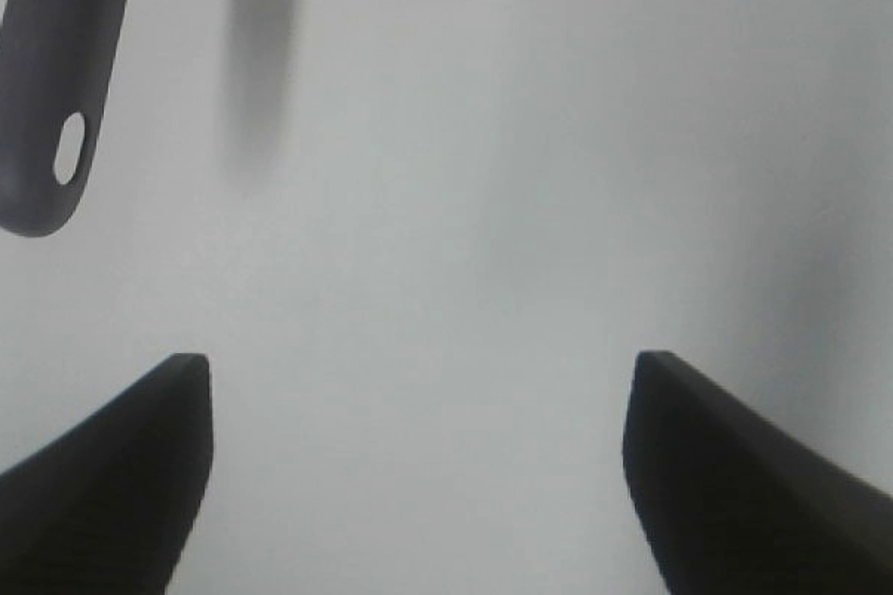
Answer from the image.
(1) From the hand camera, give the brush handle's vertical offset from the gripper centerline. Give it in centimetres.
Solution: Up by 4.1 centimetres.
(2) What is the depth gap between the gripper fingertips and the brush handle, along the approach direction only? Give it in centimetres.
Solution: 12.2 centimetres.
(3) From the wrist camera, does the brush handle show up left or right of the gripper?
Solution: Left.
